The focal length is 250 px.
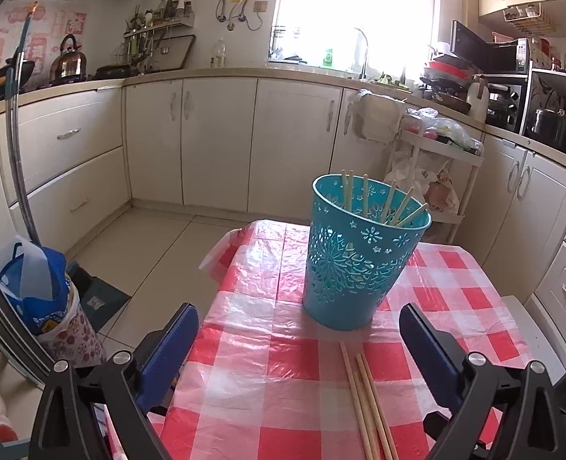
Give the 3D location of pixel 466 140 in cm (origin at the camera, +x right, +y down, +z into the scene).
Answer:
(66.8, -33.5, 70.1)

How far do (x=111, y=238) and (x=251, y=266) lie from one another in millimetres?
1095

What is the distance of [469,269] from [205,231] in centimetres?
112.4

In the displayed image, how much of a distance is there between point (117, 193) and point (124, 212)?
0.152 m

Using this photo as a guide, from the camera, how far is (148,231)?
45.98 inches

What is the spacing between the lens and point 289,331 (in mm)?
280

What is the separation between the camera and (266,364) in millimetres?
236

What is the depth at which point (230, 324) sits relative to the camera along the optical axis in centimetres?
27.6

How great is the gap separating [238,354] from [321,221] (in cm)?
16.5

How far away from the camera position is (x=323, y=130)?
1.031 meters

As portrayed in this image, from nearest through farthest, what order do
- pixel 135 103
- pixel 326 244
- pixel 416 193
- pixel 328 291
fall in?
pixel 326 244 < pixel 328 291 < pixel 416 193 < pixel 135 103

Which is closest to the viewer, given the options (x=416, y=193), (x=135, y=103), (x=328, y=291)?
(x=328, y=291)

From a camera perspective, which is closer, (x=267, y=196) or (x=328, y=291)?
(x=328, y=291)

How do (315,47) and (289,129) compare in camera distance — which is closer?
(289,129)

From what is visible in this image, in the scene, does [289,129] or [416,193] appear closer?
[416,193]

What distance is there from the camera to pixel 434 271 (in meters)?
0.403

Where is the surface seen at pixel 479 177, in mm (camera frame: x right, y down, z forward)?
(945, -264, 924)

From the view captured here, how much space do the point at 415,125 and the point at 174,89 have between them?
1065 millimetres

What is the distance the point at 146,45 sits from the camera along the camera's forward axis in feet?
3.736

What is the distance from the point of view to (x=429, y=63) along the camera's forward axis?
3.293 feet

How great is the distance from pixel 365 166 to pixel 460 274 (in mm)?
779

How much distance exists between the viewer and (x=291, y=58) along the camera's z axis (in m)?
1.340

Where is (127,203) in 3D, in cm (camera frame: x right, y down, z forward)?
(-93.1, -16.2, 129.0)
